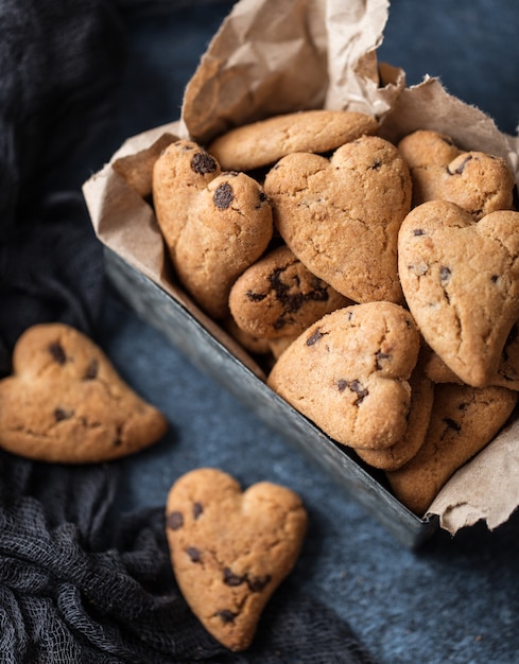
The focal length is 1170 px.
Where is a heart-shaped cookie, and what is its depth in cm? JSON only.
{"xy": [231, 548], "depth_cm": 42.3}
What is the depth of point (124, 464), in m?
0.456
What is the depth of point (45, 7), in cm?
44.2
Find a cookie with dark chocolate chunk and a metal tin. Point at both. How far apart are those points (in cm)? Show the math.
Cookie with dark chocolate chunk: at (208, 223), depth ~ 38.9 cm
Metal tin: at (264, 401), depth ~ 41.9 cm
Gap in the image plane ~ 6.4 cm
Depth gap = 41.9 - 38.9 = 3.0 cm
Distance = sqrt(gap in the image plane**2 + depth gap**2) = sqrt(6.4**2 + 3.0**2) = 7.1 cm
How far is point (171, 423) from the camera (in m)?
0.463
